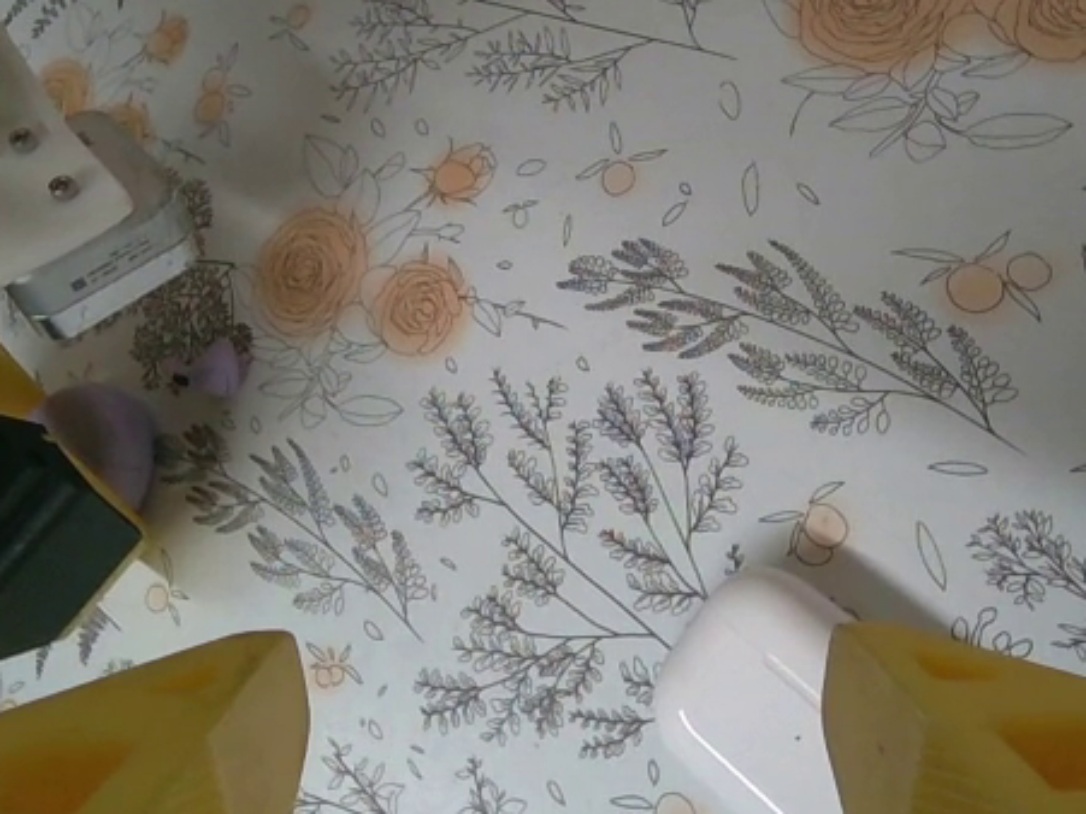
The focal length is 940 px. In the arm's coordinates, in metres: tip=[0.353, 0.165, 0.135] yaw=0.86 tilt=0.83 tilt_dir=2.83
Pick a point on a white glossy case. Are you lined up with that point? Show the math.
White glossy case: pixel (740, 709)
Going straight down, the gripper lands at: (770, 638)
Gap right in the picture ≈ -0.007 m
Gap up in the picture ≈ -0.014 m
Picture right, in the arm's axes = (cos(yaw), sin(yaw)) = (cos(0.86), sin(0.86)) = (0.652, 0.758)
Picture up, in the arm's axes = (-sin(yaw), cos(yaw)) = (-0.758, 0.652)
Move = gap right × picture right + gap up × picture up = -0.007 × (0.652, 0.758) + (-0.014) × (-0.758, 0.652) = (0.006, -0.014) m
New position = tip + move = (0.353, 0.165) + (0.006, -0.014) = (0.359, 0.151) m
Distance to move = √(0.006² + (-0.014)²) = 0.015 m
Lined up (within 0.02 m)? 0.015 < 0.02, so yes
